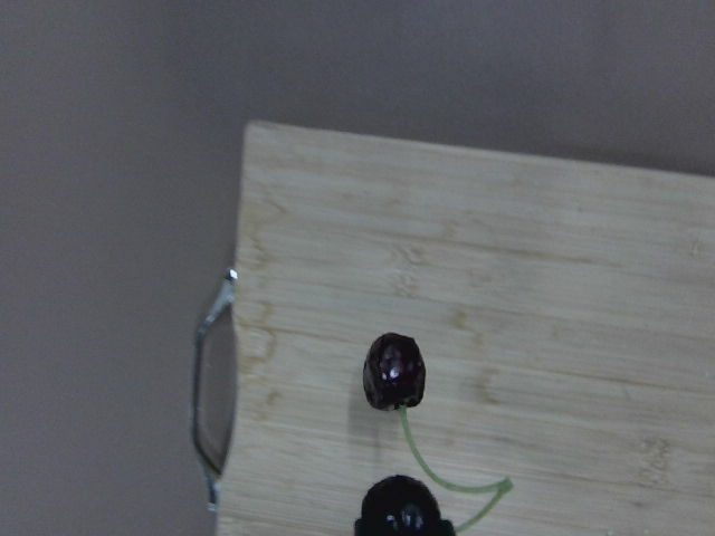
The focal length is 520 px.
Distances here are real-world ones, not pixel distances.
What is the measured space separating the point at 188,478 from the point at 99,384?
0.204ft

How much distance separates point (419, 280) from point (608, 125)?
10.2 centimetres

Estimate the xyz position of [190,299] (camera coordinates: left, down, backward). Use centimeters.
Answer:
(7.8, 1.6, -24.0)

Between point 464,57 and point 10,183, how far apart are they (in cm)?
21.3

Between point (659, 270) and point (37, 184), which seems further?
point (37, 184)

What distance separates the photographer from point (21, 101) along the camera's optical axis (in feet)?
0.767

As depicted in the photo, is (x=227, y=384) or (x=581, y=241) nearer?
(x=581, y=241)

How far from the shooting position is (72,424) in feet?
0.827

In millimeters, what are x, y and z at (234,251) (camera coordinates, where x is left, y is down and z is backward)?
(57, -7, -236)

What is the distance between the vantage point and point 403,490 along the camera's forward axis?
14.7cm

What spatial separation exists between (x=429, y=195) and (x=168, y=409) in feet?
0.521

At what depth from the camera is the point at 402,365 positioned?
0.170 metres

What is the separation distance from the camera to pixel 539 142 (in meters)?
0.219

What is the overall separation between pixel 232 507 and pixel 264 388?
6.0 centimetres

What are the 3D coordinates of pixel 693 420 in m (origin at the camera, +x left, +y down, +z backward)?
(-0.143, 0.066, -0.220)

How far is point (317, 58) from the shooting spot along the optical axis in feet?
0.729

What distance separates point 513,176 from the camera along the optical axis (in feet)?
0.698

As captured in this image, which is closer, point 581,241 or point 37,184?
point 581,241

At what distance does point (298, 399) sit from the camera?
0.230m

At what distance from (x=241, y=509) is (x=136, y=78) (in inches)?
7.93

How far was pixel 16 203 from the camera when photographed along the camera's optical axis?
0.240m
